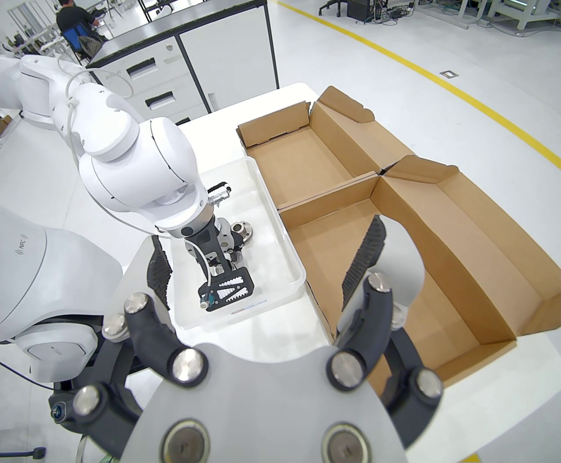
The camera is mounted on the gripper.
(1) The spot at [164, 162] nearer to the lens than the spot at [337, 118]? Return a boolean.
Solution: true
(2) Judging by depth only, is the spot at [230, 34] nearer to the viewer than the spot at [139, 377]? Return a boolean.
Solution: false
(3) Where along the depth axis is the spot at [187, 182], counting from the camera?
Solution: 9.2 in
(4) Give the 3D distance separating the spot at [187, 182] and the spot at [481, 210].
Solution: 22.8 in
(5) How far apart, point to point, are the spot at [230, 34] and the spot at [164, 162]?
Solution: 36.9 in
